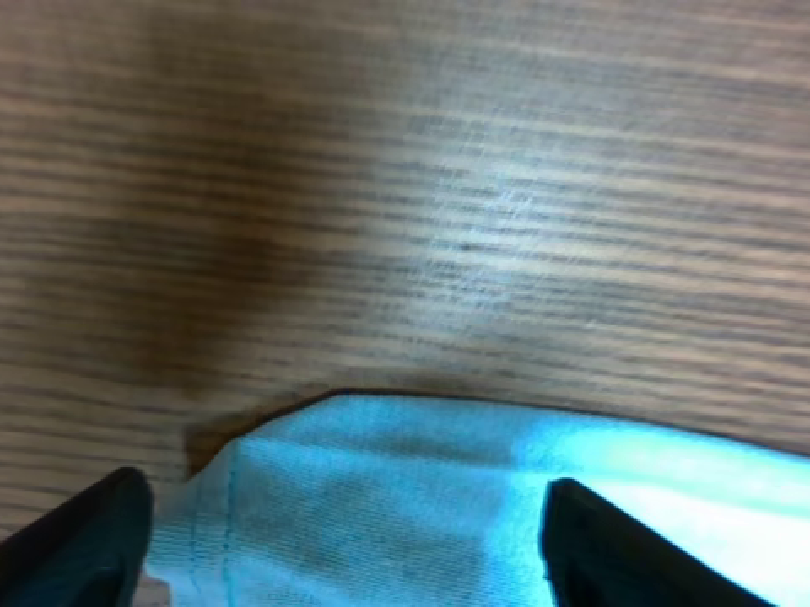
**For the pale-blue cloth seen at column 361, row 506, what's the left/right correction for the gripper in cm? Just the number. Use signs: + is right.**
0.3

**Using the camera on my hand, how far up or down is the pale-blue cloth seen at column 361, row 506 from where I point in cm? Just the number. Use signs: + is down.**
1.8

**find the forward offset of the pale-blue cloth seen at column 361, row 506 from the fingertips along the gripper's pointing direction
Report lengths in cm. Just the number.**
1.5

